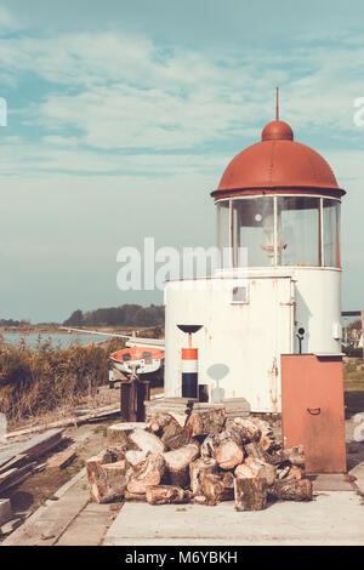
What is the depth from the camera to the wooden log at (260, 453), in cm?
909.4
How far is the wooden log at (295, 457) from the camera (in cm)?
941.4
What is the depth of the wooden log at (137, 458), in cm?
885.9
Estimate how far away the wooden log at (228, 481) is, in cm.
870.3
